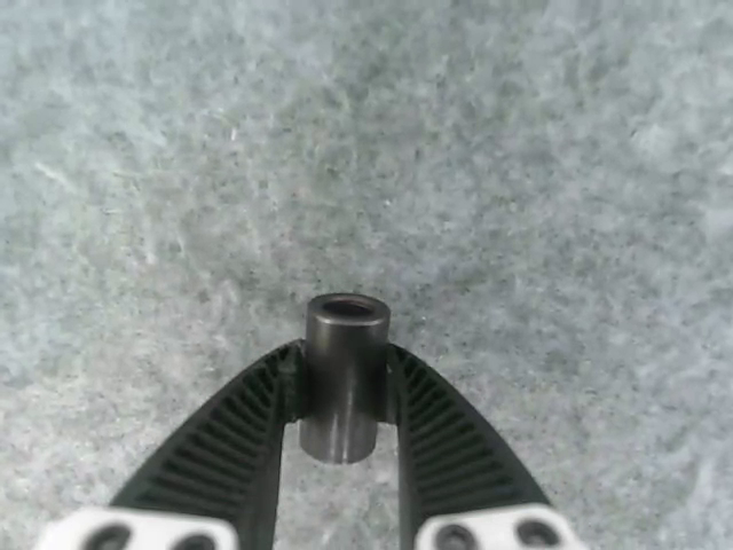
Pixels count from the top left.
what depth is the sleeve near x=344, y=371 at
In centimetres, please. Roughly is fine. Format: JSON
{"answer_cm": 11}
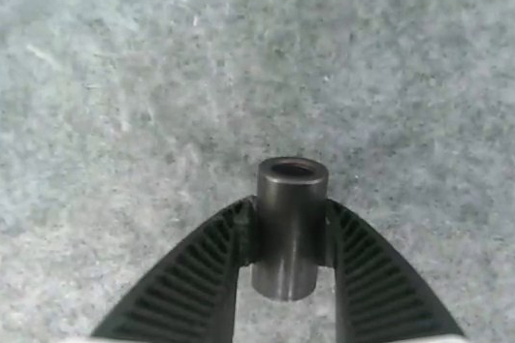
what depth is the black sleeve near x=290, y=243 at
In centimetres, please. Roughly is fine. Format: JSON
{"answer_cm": 11}
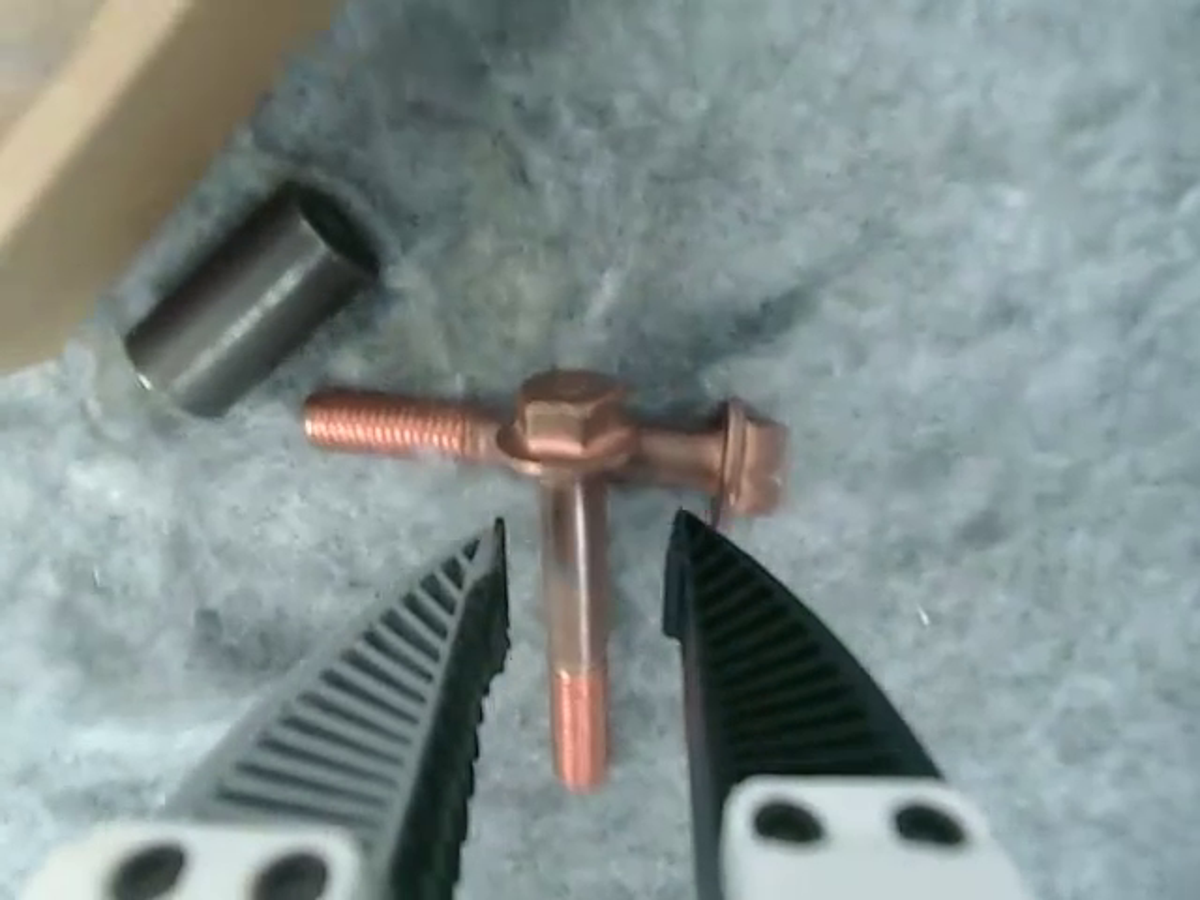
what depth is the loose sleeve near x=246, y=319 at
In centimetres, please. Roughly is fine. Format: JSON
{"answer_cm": 12}
